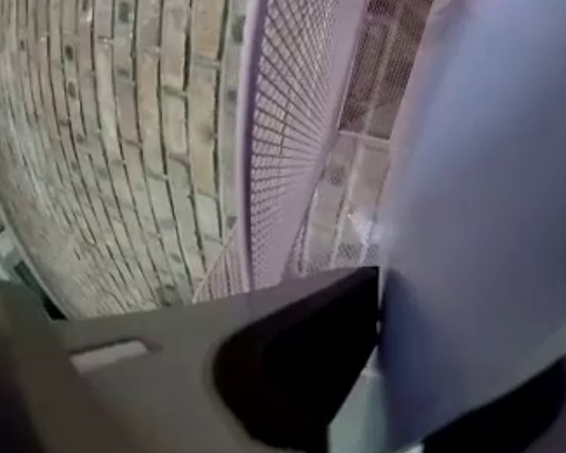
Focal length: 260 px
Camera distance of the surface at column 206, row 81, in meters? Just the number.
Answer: 0.389
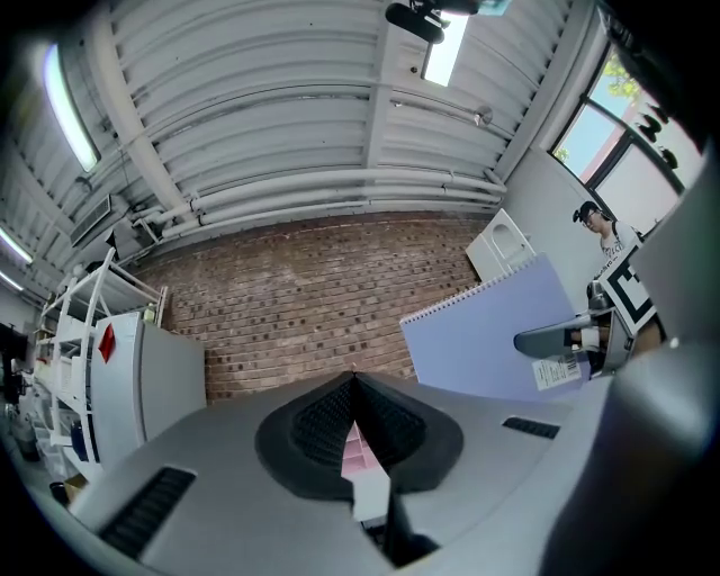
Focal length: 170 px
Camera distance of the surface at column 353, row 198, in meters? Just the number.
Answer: 1.459
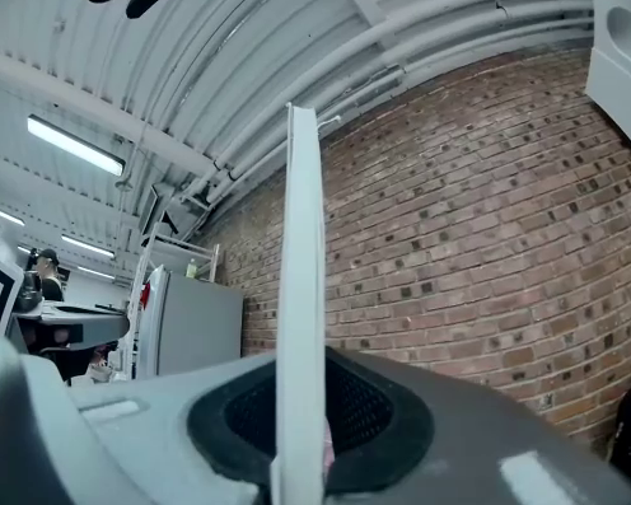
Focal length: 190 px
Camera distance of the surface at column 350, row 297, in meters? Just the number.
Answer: 0.834
